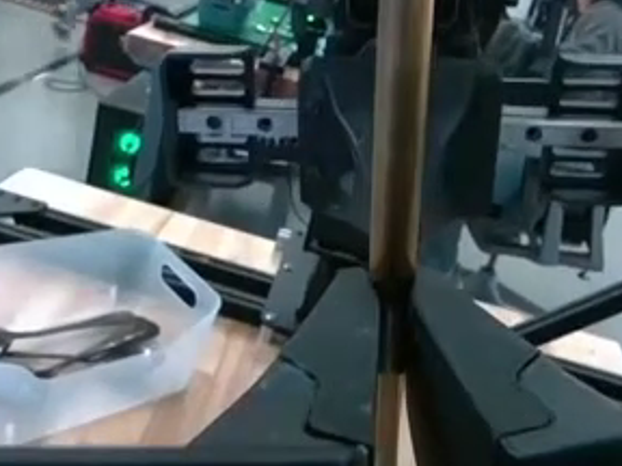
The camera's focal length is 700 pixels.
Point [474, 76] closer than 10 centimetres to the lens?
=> No.
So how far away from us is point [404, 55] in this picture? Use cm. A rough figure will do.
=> 9 centimetres.
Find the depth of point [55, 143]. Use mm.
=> 3039 millimetres.
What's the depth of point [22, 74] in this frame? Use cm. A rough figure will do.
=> 368 centimetres.
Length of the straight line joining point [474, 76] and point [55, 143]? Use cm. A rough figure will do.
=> 306 centimetres.
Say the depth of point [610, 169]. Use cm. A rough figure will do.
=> 26 centimetres.
